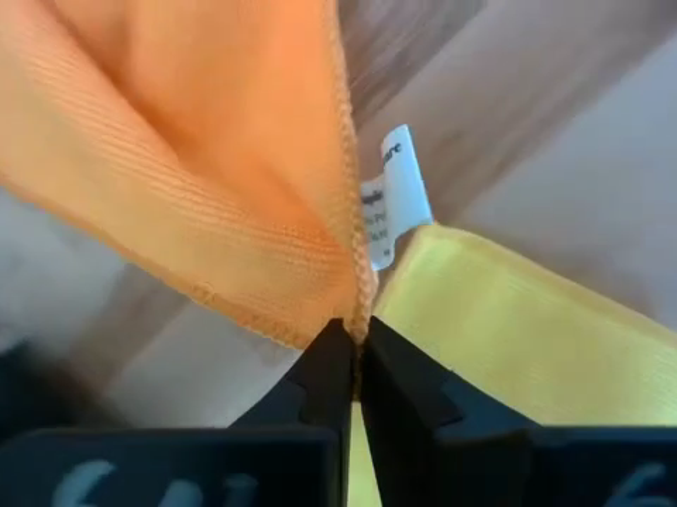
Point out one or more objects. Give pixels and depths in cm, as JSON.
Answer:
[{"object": "yellow towel", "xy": [532, 331], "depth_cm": 15.4}, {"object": "orange towel", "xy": [192, 155], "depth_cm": 15.0}]

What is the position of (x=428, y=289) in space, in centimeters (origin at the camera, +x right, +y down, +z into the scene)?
(3.0, 1.2, 16.0)

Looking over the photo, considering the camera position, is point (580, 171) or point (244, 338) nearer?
point (580, 171)

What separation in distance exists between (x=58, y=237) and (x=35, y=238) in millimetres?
11

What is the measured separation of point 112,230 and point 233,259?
0.046 meters

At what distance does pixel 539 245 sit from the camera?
0.518 feet

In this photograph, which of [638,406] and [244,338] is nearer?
[638,406]

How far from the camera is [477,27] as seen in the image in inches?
5.43

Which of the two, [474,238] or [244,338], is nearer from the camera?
[474,238]

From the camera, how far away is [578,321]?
150mm

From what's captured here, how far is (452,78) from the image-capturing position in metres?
0.143

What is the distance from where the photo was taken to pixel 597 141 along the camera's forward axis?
0.476 ft

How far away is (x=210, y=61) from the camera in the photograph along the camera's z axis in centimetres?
14.2

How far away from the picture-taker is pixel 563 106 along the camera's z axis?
14.3cm

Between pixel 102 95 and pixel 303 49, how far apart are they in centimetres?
6.8

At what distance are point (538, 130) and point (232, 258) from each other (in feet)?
0.340

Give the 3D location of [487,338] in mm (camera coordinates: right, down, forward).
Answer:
(50, 29, 159)

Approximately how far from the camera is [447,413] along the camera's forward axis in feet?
0.204
